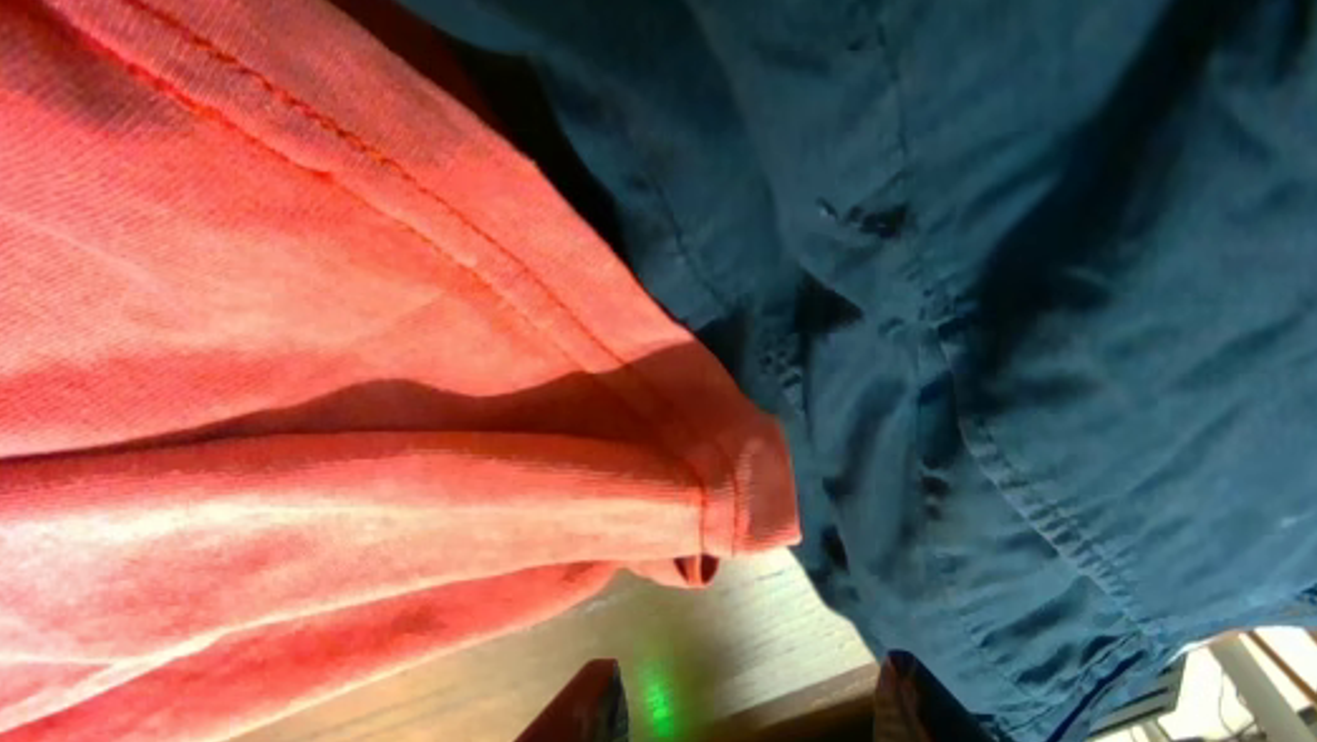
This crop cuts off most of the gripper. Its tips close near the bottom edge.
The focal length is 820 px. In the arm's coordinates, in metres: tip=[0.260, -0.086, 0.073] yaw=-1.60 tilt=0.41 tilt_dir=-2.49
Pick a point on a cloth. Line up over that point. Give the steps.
Cloth: at (341, 412)
Where the gripper would land: (643, 356)
Offset right in the image ~ -0.054 m
Offset up in the image ~ -0.006 m
Image right, in the arm's axes = (cos(yaw), sin(yaw)) = (cos(-1.60), sin(-1.60)) = (-0.029, -1.000)
Image up, in the arm's axes = (-sin(yaw), cos(yaw)) = (1.000, -0.029)
Move = offset right * image right + offset up * image up = -0.054 * (-0.029, -1.000) + (-0.006) * (1.000, -0.029) = (-0.004, 0.054) m
Goal = tip + move = (0.260, -0.086) + (-0.004, 0.054) = (0.256, -0.032) m
Distance to move = sqrt((-0.004)**2 + 0.054**2) = 0.054 m
Lined up before moving (within 0.02 m)? 0.054 >= 0.02, so no
